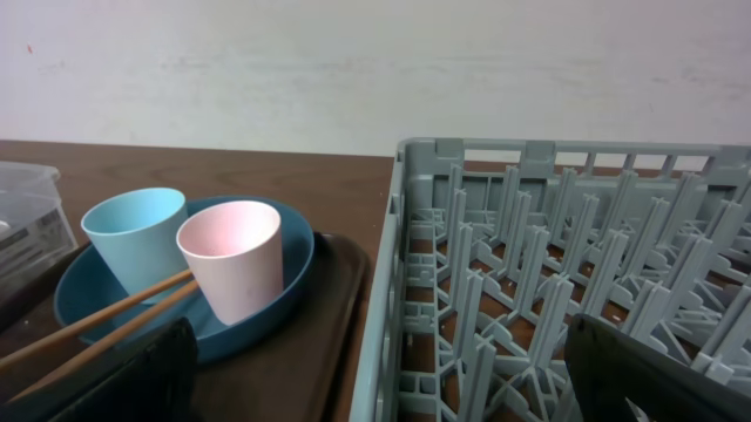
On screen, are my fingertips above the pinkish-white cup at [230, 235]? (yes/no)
no
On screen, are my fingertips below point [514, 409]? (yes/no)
no
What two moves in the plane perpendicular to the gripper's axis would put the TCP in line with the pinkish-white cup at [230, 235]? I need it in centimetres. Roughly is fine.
left by 12 centimetres, down by 8 centimetres
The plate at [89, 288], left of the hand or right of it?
left
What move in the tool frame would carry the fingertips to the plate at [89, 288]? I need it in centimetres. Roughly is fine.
left by 23 centimetres, down by 12 centimetres, forward by 18 centimetres
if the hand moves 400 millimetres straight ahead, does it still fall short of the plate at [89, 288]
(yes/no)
no
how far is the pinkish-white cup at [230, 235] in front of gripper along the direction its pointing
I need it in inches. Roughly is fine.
8 inches
